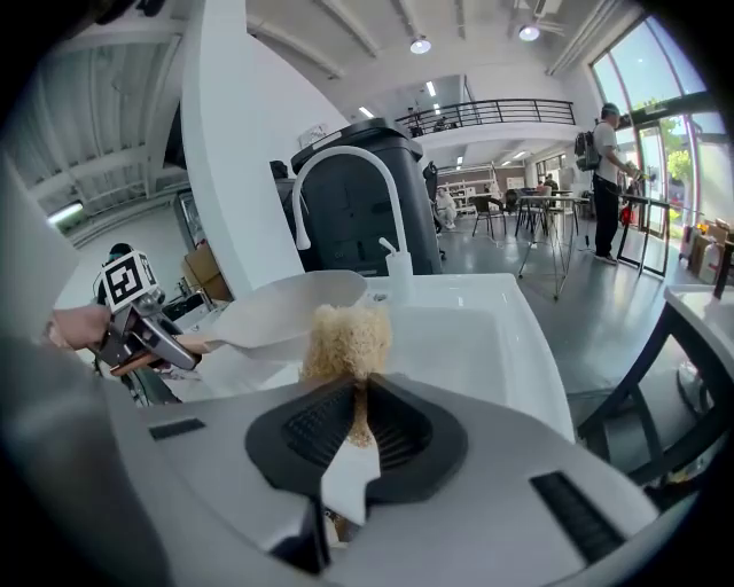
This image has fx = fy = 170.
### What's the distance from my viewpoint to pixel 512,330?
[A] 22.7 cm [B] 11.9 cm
[A] 22.7 cm

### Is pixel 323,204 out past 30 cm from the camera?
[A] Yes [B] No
[A] Yes

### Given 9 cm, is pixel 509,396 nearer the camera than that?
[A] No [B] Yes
[A] No

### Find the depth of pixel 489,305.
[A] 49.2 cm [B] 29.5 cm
[B] 29.5 cm

